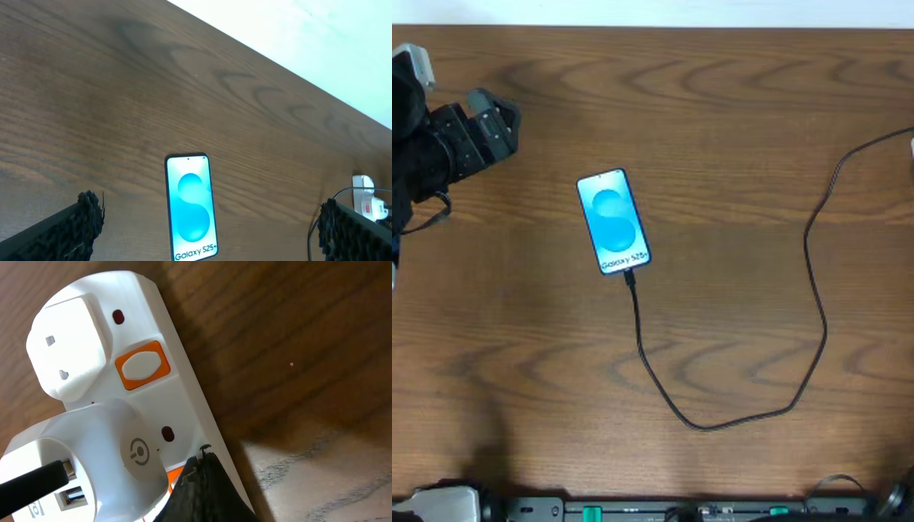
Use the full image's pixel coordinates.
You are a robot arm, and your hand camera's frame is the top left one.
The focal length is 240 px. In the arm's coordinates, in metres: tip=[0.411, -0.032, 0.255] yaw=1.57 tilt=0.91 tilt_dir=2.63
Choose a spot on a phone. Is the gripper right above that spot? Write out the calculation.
Phone: at (191, 207)
Spot straight below the gripper: (104, 205)
Gap right in the picture ≈ 0.124 m
Gap up in the picture ≈ 0.000 m
Picture right, in the arm's axes = (cos(yaw), sin(yaw)) = (cos(1.57), sin(1.57)) = (0.001, 1.000)
Picture up, in the arm's axes = (-sin(yaw), cos(yaw)) = (-1.000, 0.001)
Move = gap right × picture right + gap up × picture up = 0.124 × (0.001, 1.000) + 0.000 × (-1.000, 0.001) = (0.000, 0.124) m
Goal = tip + move = (0.411, -0.032) + (0.000, 0.124) = (0.411, 0.092) m
Length of the move = √(0.000² + 0.124²) = 0.124 m
Lined up (within 0.02 m)? 0.124 ≥ 0.02, so no
